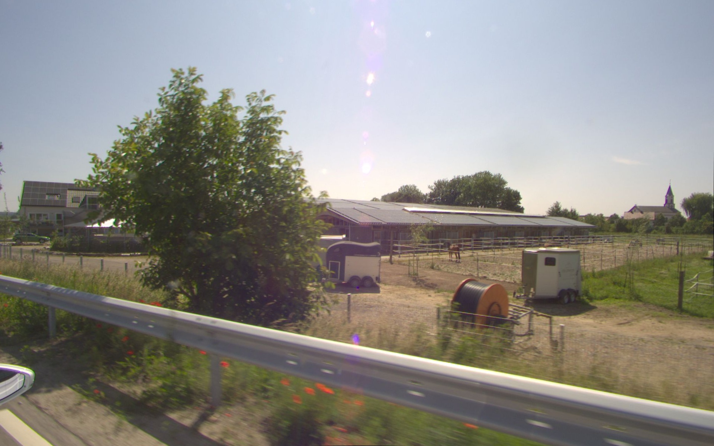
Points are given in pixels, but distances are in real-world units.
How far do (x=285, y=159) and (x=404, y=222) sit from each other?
3923cm

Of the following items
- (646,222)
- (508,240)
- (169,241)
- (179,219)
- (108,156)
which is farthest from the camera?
(508,240)

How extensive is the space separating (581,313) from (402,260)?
20.1m

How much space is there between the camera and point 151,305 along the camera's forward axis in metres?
8.54

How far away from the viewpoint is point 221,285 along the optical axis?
24.1 feet

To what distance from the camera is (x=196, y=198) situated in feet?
21.4

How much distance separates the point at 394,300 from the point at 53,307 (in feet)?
49.8

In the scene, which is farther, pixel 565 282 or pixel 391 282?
pixel 391 282

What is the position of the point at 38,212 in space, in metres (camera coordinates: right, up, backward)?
(-57.55, 3.12, -65.95)

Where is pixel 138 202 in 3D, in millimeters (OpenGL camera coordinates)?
(-4170, 501, -6939)

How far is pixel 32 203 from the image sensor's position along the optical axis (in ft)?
215

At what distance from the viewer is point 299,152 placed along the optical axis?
8.30 metres

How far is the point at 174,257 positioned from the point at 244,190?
2.00 meters

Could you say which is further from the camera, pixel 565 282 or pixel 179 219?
pixel 565 282

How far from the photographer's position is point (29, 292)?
589cm

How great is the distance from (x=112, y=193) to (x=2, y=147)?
90.9 meters

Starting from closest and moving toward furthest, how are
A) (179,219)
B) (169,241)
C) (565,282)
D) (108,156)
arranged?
(179,219), (108,156), (169,241), (565,282)

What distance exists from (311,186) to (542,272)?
1505 centimetres

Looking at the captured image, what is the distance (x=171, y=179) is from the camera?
6712mm

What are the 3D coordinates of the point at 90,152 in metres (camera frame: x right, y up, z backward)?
(-4.69, 1.31, -6.43)

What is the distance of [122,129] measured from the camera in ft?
25.5

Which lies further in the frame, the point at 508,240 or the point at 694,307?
the point at 508,240

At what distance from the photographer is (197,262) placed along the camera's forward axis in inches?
265
